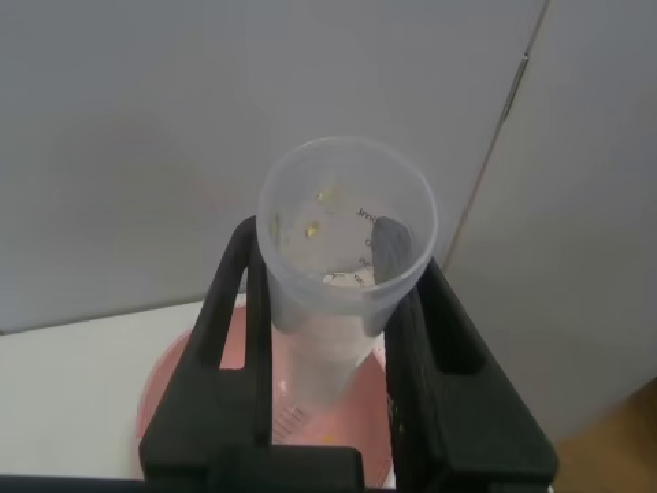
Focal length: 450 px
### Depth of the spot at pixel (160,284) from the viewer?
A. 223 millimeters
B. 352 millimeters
B.

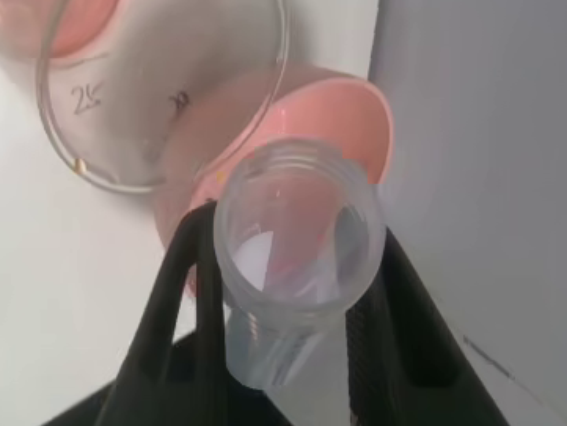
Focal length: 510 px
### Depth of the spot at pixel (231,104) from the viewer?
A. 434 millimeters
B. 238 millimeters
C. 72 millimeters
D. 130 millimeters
B.

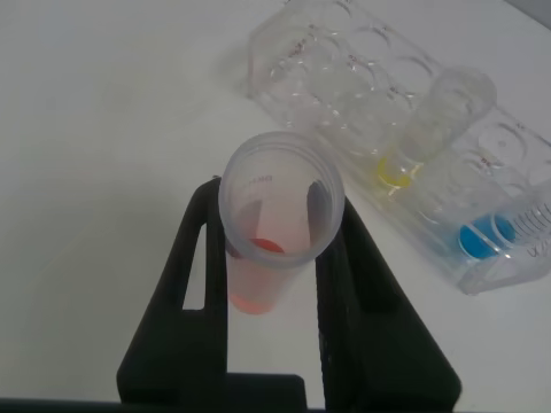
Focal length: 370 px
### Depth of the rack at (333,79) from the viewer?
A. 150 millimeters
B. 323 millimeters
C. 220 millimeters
B.

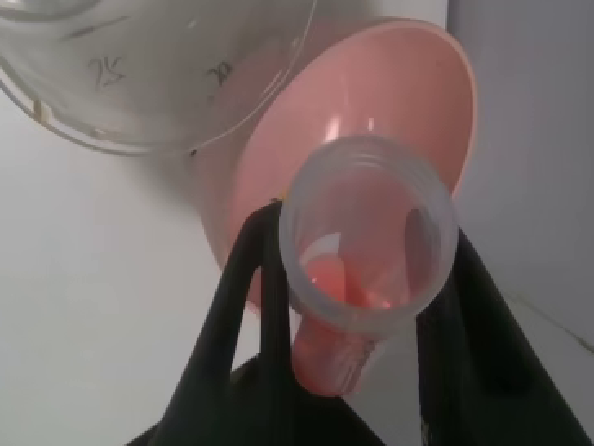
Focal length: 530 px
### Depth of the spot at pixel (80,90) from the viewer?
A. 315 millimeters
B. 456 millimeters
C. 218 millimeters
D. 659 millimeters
C.

